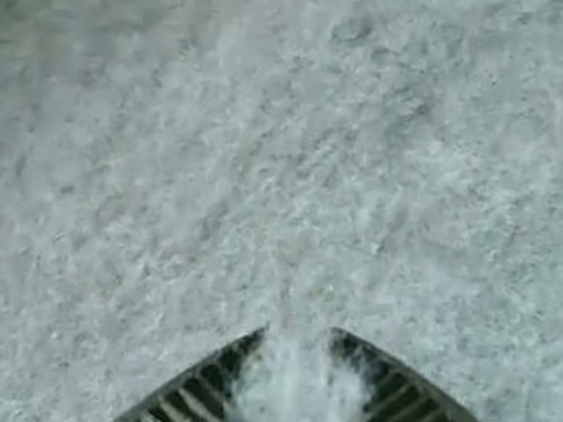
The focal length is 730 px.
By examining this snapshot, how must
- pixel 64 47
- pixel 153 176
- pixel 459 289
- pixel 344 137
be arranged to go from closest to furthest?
1. pixel 459 289
2. pixel 344 137
3. pixel 153 176
4. pixel 64 47

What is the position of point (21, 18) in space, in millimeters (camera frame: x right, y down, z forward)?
(-110, -81, 316)

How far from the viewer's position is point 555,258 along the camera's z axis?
0.721 ft

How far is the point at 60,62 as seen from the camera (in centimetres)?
30.3

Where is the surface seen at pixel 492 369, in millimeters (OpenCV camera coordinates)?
(64, 48, 220)

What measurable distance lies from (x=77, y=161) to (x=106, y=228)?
0.103 feet

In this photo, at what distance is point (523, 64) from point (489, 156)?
0.103ft

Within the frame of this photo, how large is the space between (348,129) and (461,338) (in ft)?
0.262

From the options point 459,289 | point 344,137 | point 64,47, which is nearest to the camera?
point 459,289

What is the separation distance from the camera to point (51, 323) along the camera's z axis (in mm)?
281

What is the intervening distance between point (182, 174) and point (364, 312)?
8.6cm

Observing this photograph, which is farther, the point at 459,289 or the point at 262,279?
the point at 262,279

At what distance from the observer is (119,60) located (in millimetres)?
293

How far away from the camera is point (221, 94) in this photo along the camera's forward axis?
273 mm

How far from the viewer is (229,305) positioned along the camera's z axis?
25.5 centimetres

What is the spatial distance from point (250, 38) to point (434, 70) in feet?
0.231

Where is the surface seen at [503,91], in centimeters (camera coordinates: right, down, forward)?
(7.1, -3.8, 23.5)

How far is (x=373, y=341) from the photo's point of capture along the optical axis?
0.235 m

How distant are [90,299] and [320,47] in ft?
0.414

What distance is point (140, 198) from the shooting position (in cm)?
27.7

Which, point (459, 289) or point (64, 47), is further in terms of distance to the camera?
point (64, 47)

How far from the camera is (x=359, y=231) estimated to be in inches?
9.58
